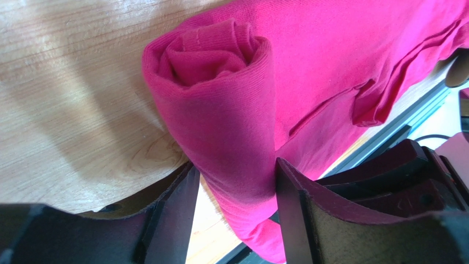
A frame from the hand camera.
Estimate the distance from the fingertips to the pink t-shirt @ (231,127). I need it in centimeters.
5.3cm
